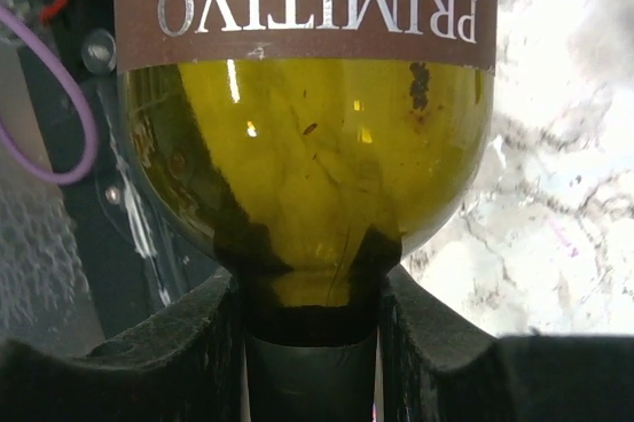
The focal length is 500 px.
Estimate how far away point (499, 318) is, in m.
0.279
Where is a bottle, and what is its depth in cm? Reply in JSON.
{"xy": [305, 17], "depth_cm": 7.8}
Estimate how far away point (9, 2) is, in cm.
37.7
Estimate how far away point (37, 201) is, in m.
0.379
